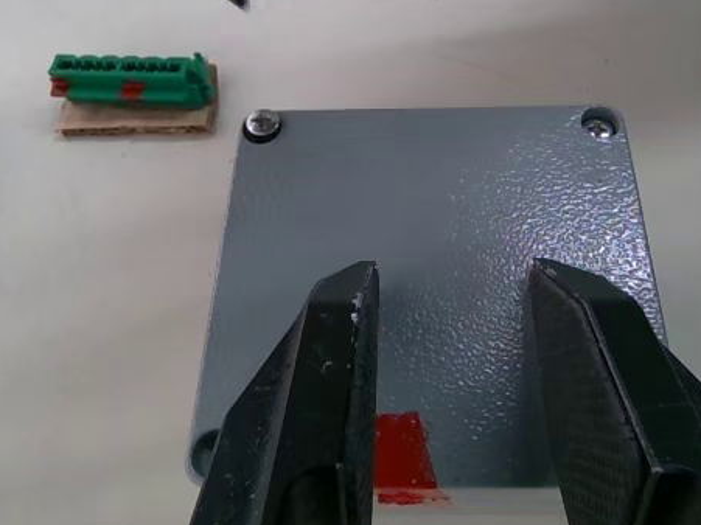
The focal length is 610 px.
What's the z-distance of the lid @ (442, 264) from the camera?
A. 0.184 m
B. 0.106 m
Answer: B
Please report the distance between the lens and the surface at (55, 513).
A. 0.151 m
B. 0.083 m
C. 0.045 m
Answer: A
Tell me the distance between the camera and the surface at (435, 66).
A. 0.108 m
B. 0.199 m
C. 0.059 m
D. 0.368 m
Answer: B
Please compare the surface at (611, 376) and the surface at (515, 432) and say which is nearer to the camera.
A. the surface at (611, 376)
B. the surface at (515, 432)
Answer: A
